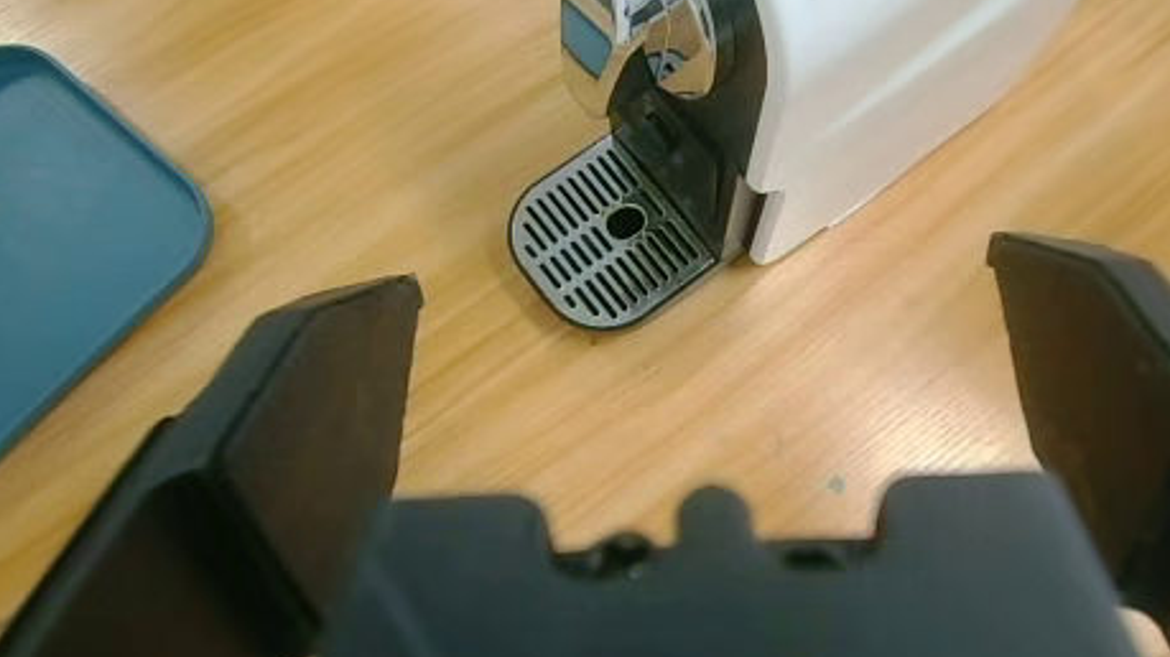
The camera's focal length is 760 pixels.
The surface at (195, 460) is twenty-eight centimetres above the table.
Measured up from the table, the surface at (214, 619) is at twenty-seven centimetres.
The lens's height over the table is thirty-six centimetres.
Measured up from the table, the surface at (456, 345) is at zero centimetres.
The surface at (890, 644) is thirty-one centimetres above the table.
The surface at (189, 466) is twenty-eight centimetres above the table.
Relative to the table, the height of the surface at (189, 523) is twenty-eight centimetres.
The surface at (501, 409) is zero centimetres above the table.
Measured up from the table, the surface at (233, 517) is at twenty-eight centimetres.
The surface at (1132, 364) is twenty-eight centimetres above the table.
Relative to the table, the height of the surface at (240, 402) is twenty-eight centimetres.
